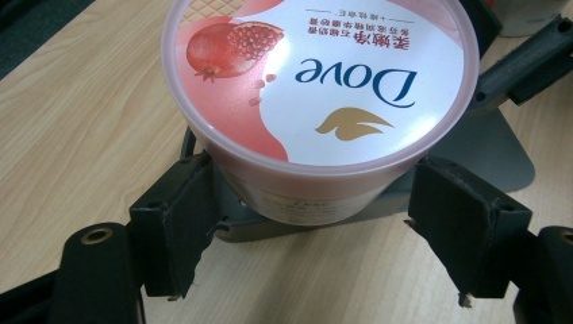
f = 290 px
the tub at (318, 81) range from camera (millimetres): 71
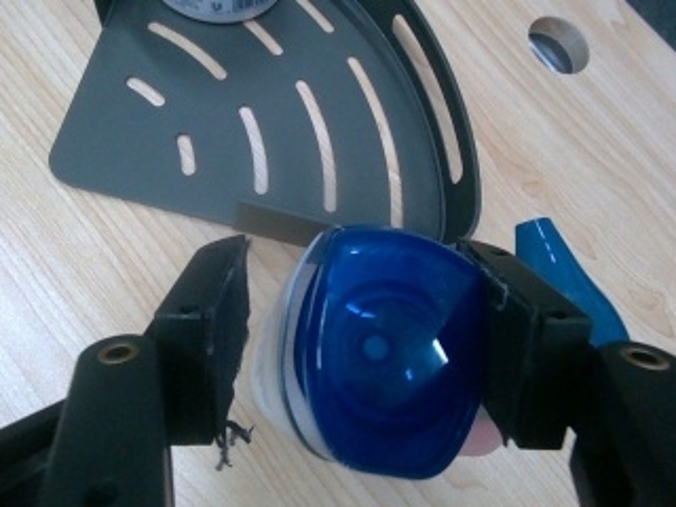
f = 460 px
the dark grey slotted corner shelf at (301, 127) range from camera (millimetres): 275
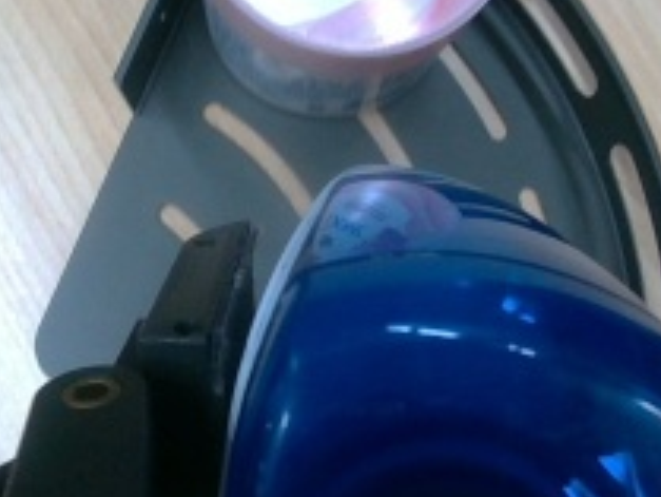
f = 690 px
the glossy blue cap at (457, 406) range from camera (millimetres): 64
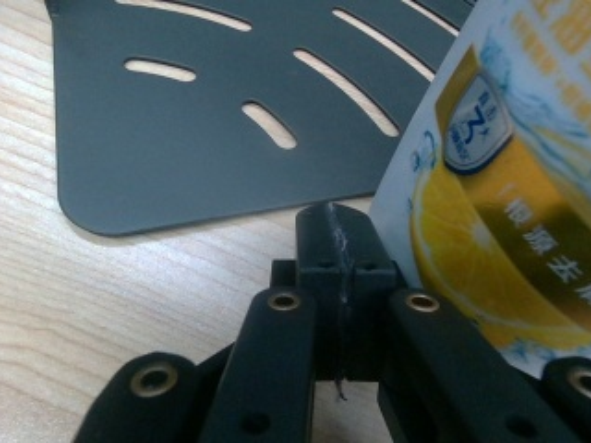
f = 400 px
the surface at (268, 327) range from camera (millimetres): 66
